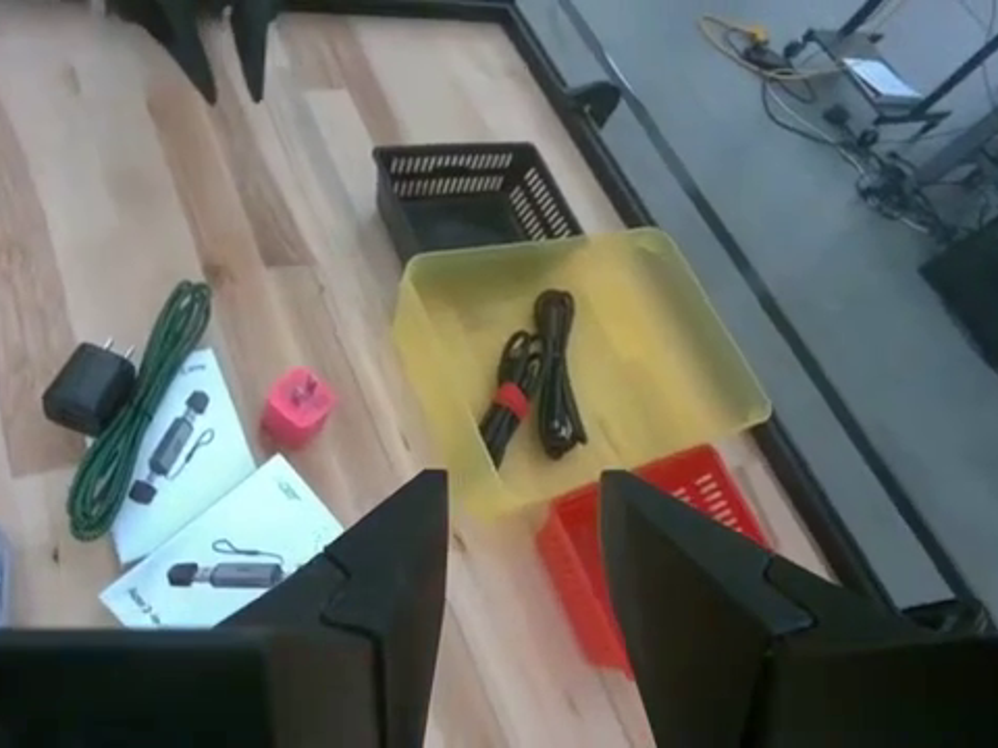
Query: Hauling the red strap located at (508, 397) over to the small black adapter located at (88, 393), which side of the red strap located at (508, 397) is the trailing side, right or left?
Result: right
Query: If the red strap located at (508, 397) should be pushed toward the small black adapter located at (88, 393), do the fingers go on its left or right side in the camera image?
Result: right
